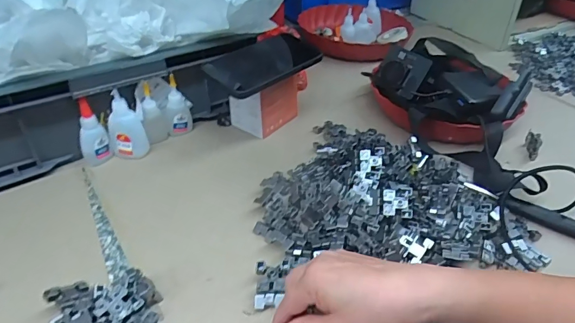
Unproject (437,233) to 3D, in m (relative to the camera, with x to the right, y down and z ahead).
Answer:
(0.165, 0.079, 0.438)

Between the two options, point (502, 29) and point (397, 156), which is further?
point (502, 29)

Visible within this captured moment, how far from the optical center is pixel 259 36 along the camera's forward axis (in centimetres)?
63.2

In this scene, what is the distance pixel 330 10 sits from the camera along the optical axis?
99.2cm

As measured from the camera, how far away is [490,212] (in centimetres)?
45.6

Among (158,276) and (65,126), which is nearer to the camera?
(158,276)

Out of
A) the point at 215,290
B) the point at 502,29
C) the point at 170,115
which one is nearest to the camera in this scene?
the point at 215,290

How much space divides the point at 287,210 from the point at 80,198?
25.1 centimetres

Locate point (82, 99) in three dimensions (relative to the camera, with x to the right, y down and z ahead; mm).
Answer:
(-239, -73, 525)

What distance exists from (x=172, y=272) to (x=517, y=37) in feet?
3.063

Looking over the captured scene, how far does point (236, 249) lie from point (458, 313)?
0.794 ft

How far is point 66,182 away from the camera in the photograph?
21.59 inches

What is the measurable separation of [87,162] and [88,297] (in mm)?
232

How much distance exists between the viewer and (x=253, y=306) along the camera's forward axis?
39.2 centimetres

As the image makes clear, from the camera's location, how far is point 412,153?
52.6cm

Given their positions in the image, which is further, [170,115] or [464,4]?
[464,4]

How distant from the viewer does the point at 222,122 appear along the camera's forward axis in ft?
2.153

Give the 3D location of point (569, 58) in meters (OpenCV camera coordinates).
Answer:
(0.621, -0.227, 0.835)

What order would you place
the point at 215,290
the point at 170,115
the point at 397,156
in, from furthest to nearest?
the point at 170,115, the point at 397,156, the point at 215,290

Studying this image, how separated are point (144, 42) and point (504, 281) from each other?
19.26 inches

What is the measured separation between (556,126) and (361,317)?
1.875 feet

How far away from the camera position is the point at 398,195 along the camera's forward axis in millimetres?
445

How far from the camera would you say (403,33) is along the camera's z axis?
0.893 meters
